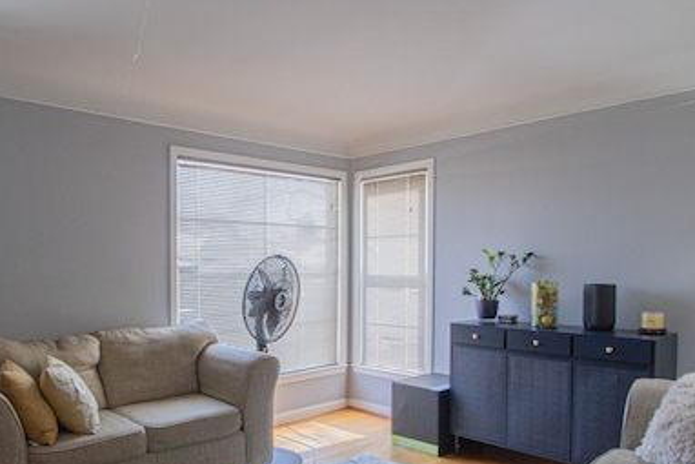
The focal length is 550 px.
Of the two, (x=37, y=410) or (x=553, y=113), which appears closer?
(x=37, y=410)

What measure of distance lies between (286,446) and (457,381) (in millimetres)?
1200

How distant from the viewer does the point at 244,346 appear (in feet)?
12.8

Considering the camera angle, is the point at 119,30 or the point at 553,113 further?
the point at 553,113

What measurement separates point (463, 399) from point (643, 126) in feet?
6.08

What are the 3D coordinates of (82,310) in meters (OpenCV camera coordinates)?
(-1.57, 0.46, 3.04)

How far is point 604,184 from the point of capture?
3446 mm

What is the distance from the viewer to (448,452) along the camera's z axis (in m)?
3.50

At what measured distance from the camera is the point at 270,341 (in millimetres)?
3405

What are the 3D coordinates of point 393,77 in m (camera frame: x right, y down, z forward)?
(0.24, -0.85, 3.20)

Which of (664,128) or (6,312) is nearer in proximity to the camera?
(6,312)

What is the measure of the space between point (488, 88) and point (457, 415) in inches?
78.2

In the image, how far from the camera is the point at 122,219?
326 cm

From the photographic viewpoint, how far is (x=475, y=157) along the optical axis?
3970 millimetres

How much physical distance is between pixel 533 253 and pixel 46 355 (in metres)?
2.96

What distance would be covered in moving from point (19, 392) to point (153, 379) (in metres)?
0.89

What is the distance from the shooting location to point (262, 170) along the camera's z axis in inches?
161

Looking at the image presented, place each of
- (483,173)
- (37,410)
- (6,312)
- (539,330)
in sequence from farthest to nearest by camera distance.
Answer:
(483,173) → (539,330) → (6,312) → (37,410)

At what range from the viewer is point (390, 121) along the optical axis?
13.4 ft

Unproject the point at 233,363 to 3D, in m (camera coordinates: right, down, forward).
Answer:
(-0.64, 0.74, 2.95)

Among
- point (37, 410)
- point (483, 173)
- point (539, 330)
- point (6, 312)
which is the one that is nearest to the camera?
point (37, 410)

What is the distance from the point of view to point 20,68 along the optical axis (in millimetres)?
2779

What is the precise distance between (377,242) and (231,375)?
1944 mm
